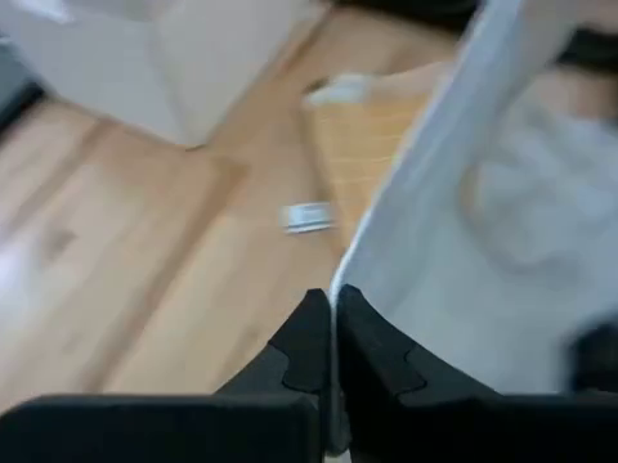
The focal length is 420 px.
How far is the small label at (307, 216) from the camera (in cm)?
49.3
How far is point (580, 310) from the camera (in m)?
0.398
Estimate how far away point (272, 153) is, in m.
0.529
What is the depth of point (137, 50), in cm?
39.2
